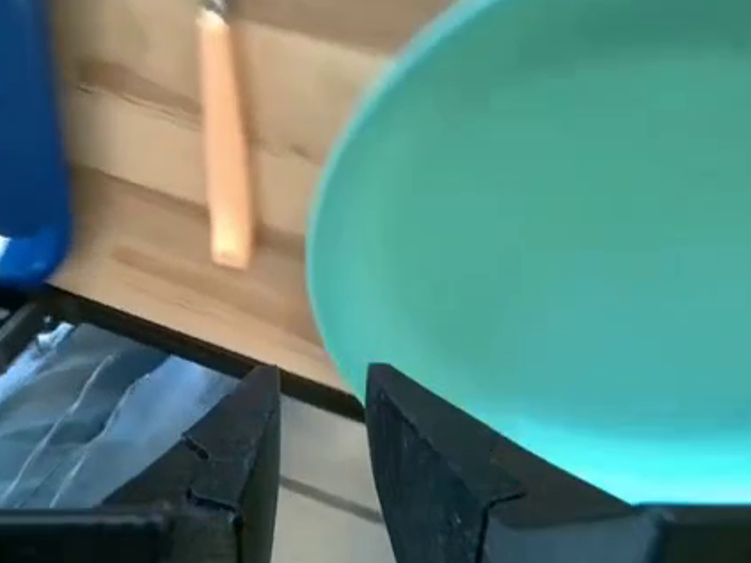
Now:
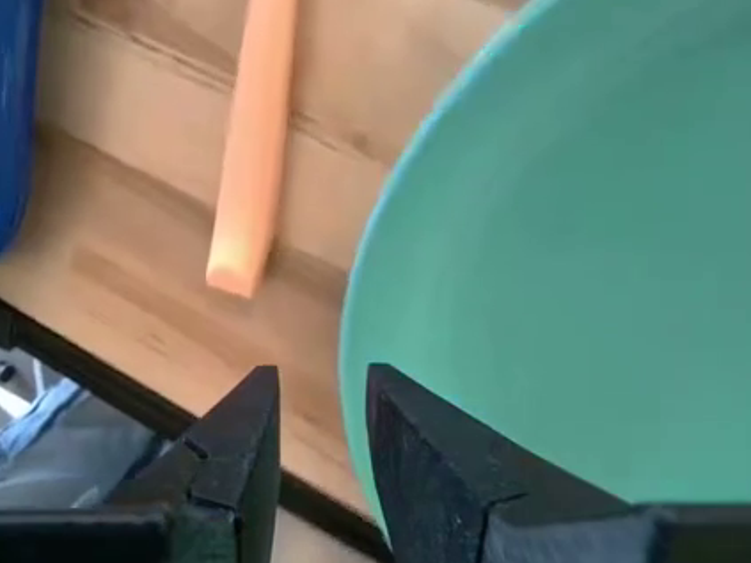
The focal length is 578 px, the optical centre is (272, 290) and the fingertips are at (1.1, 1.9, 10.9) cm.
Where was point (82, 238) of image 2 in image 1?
[116, 238]
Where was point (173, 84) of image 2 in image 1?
[160, 127]
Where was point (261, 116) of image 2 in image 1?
[227, 145]
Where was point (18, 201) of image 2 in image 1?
[68, 222]
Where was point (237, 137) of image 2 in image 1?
[213, 161]
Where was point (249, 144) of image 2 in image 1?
[223, 165]
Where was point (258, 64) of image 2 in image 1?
[218, 109]
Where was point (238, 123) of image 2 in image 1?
[212, 152]
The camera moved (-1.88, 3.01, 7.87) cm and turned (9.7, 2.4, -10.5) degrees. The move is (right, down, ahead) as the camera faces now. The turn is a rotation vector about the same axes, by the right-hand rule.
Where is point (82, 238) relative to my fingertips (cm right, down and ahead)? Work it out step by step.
Same point in image 1: (116, 238)
Lens distortion: small
With the camera's turn undone = (116, 238) rotated by (-9.7, -2.4, 10.5) degrees = (94, 305)
Parallax in y = 305 - 238 = 67 px
Pixels from centre = 305 - 290 = 15 px
Depth = (focal length * move down - pixels from centre * move ahead) / parallax = (578 * 3.01 - 15 * 7.87) / 67 = (1739.78 - 118.05) / 67 = 1621.73 / 67 = 24.2 cm
Right of the camera = (x - centre x) * depth / focal length = (82 - 272) * 24.2 / 578 = -8.0 cm
Down from the camera = (y - centre y) * depth / focal length = (238 - 290) * 24.2 / 578 = -2.2 cm
Offset = (right, down, depth) - fingertips = (-8.0, -2.2, 24.2) - (1.1, 1.9, 10.9) = (-9.1, -4.1, 13.3) cm
Between the fingers? no
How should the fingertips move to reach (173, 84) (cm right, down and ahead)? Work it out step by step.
Same point in image 1: (160, 127)
Lens distortion: small
With the camera's turn undone = (160, 127) rotated by (-9.7, -2.4, 10.5) degrees = (161, 208)
Parallax in y = 208 - 84 = 124 px
Pixels from centre = 208 - 290 = -82 px
Depth = (focal length * move down - pixels from centre * move ahead) / parallax = (578 * 3.01 - (-82) * 7.87) / 124 = (1739.78 - (-645.34)) / 124 = 2385.12 / 124 = 19.2 cm
Right of the camera = (x - centre x) * depth / focal length = (173 - 272) * 19.2 / 578 = -3.3 cm
Down from the camera = (y - centre y) * depth / focal length = (84 - 290) * 19.2 / 578 = -6.8 cm
Offset = (right, down, depth) - fingertips = (-3.3, -6.8, 19.2) - (1.1, 1.9, 10.9) = (-4.4, -8.7, 8.3) cm
Between the fingers? no
